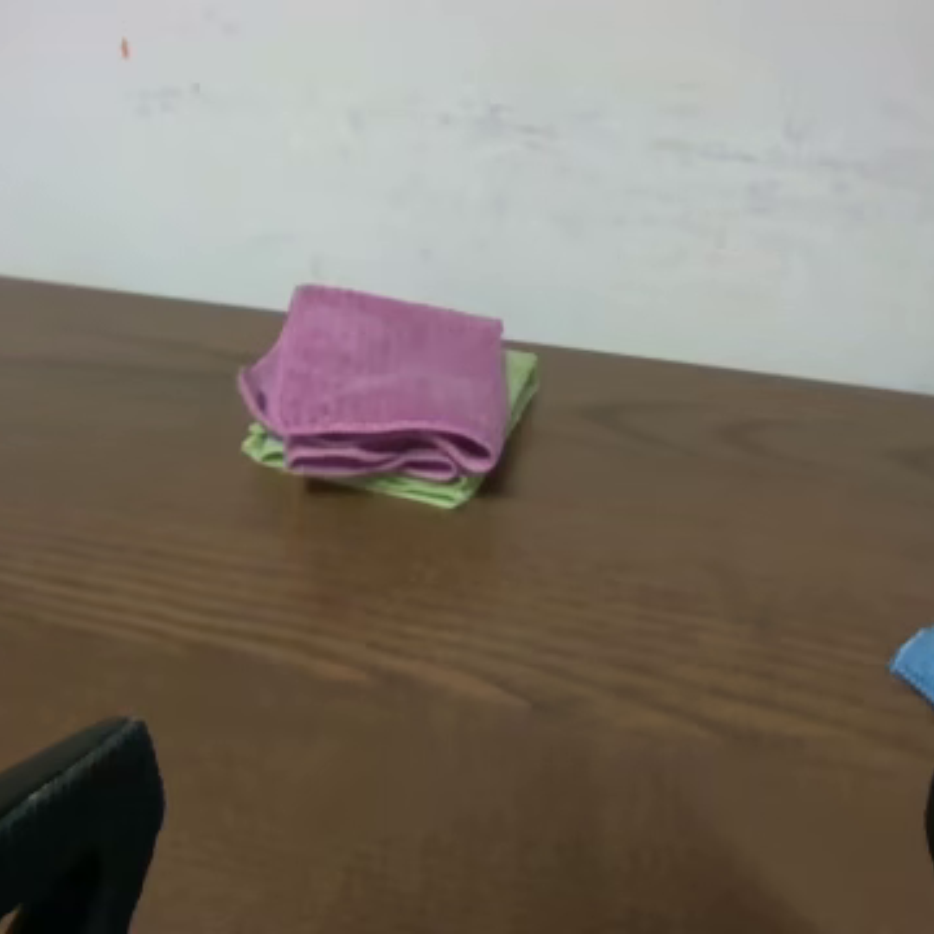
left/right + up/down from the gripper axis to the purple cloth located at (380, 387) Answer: 0.080 m to the left; 0.077 m down
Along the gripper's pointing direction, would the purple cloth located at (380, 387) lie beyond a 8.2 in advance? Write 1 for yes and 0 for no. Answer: 1
